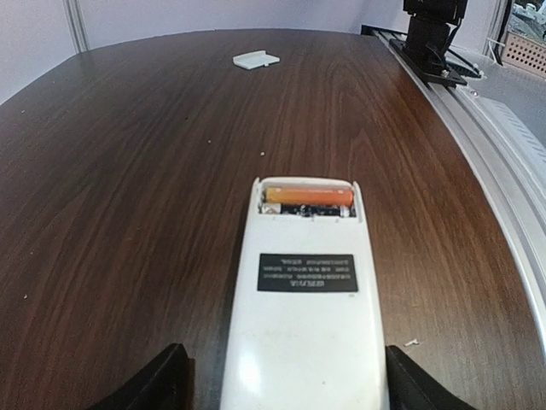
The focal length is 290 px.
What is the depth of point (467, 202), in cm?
15.8
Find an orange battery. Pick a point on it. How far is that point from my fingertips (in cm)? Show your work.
Where the fingertips would meet: at (283, 362), depth ~ 9.3 cm
Orange battery: at (287, 196), depth ~ 14.0 cm
Forward = object depth - fingertip depth = 14.0 - 9.3 = 4.7 cm
Right of the fingertips ~ 0.2 cm
Down from the fingertips ~ -6.1 cm
Distance = sqrt(forward**2 + right**2 + down**2) = sqrt(4.7**2 + 0.2**2 + (-6.1)**2) = 7.7 cm
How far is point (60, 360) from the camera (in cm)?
9.1
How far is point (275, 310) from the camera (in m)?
0.095
